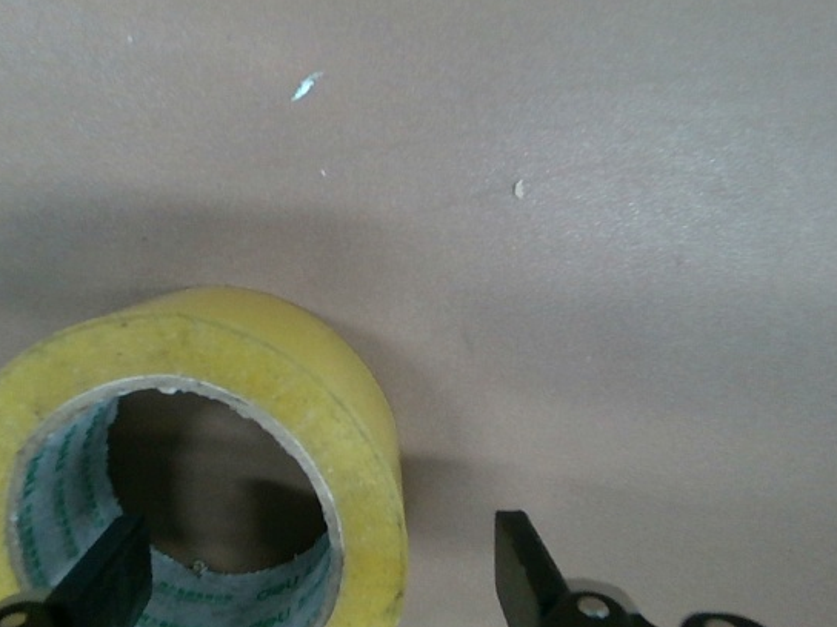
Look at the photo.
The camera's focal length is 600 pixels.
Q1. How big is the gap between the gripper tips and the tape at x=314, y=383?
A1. Looks like 0.058 meters.

